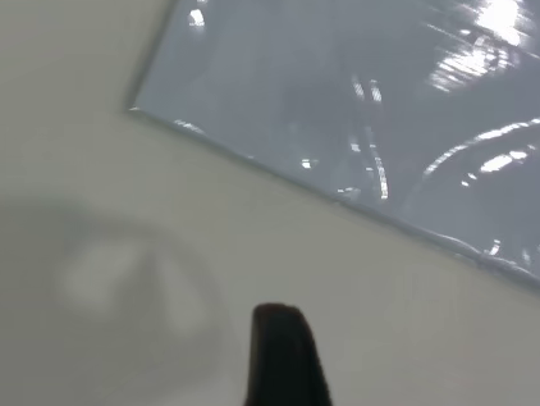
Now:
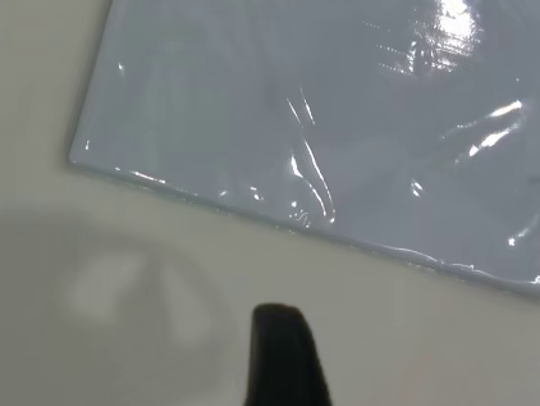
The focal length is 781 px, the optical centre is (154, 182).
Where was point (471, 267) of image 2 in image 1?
[512, 263]
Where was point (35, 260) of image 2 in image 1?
[88, 203]
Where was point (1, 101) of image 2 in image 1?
[74, 44]
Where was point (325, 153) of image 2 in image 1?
[383, 134]
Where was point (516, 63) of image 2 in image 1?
out of view
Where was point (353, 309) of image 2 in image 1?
[392, 290]
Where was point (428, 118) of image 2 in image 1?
[487, 113]
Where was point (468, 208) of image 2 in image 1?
[516, 205]
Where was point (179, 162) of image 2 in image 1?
[239, 125]
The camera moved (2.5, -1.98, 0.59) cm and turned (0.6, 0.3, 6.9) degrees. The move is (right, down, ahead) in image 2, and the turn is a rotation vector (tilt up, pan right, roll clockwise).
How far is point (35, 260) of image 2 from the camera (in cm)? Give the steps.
In image 1: (88, 203)
Lens distortion: small
Corrected for the turn = (88, 203) rotated by (-0.6, -0.3, -6.9) degrees = (87, 219)
Shift in x = 87 − 35 = 52 px
Pixels from centre = 87 − 154 = -67 px
Depth = (focal length × move right − pixels from centre × move ahead) / shift = (781 × 2.5 − (-67) × 0.59) / 52 = (1952.5 − (-39.53)) / 52 = 1992.03 / 52 = 38.3 cm
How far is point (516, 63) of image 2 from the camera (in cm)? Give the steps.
In image 1: out of view, so can't triangulate
Depth ≈ 43.7 cm
